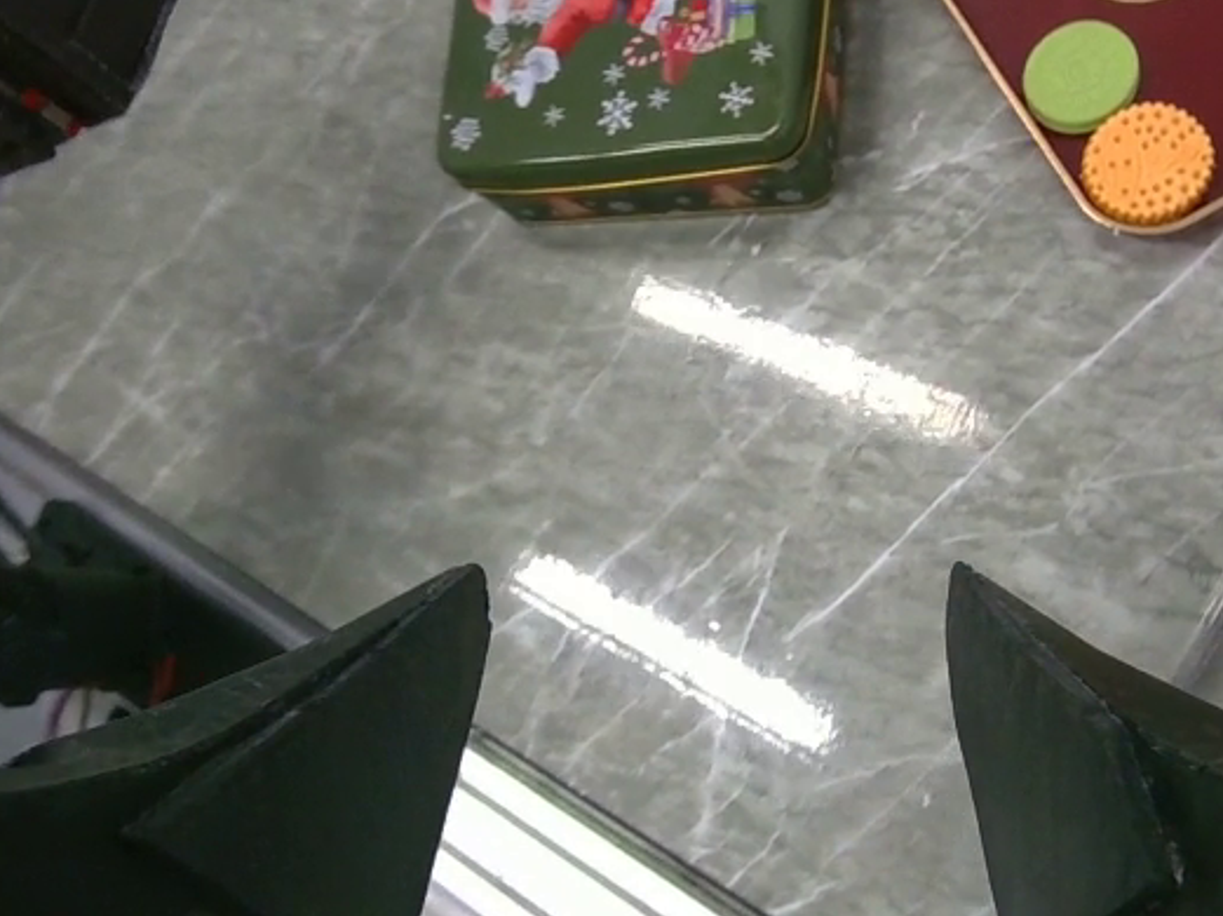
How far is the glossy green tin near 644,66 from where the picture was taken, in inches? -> 14.8 inches.
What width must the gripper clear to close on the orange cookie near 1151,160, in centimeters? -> 4.8 centimeters.
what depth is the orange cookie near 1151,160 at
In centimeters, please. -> 35.5 centimeters.
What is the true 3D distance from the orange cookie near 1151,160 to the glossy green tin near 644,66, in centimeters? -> 20.5 centimeters.
